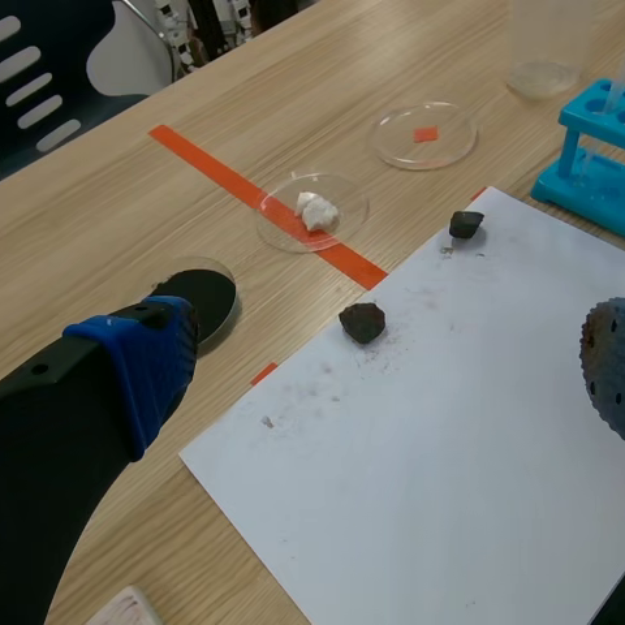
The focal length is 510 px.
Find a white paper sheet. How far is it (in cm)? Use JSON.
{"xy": [436, 478], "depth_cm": 27.1}
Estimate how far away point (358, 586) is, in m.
0.245
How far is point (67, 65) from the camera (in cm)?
106.5
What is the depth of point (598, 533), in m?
0.244
